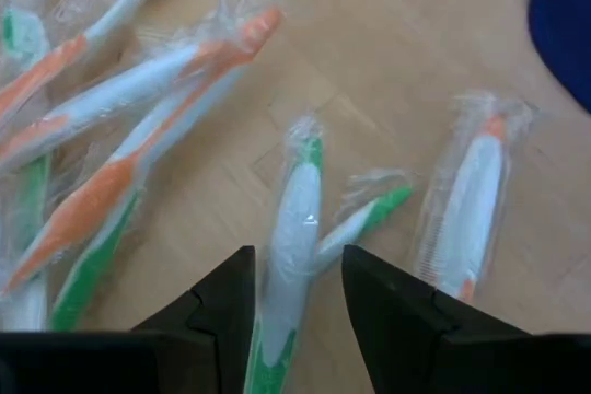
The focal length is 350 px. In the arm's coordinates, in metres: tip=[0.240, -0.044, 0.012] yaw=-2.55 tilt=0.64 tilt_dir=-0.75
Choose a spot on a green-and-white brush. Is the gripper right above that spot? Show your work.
Green-and-white brush: at (289, 246)
Where the gripper would land: (297, 258)
Gap right in the image: about -0.003 m
Gap up in the image: about 0.003 m
Image right, in the arm's axes = (cos(yaw), sin(yaw)) = (cos(-2.55), sin(-2.55)) = (-0.830, -0.558)
Image up, in the arm's axes = (-sin(yaw), cos(yaw)) = (0.558, -0.830)
Move = gap right * image right + gap up * image up = -0.003 * (-0.830, -0.558) + 0.003 * (0.558, -0.830) = (0.004, -0.001) m
Target = tip + move = (0.240, -0.044) + (0.004, -0.001) = (0.244, -0.045) m
Length of the move = sqrt(0.004^2 + (-0.001)^2) = 0.004 m
Lined up (within 0.02 m)? 0.004 < 0.02, so yes
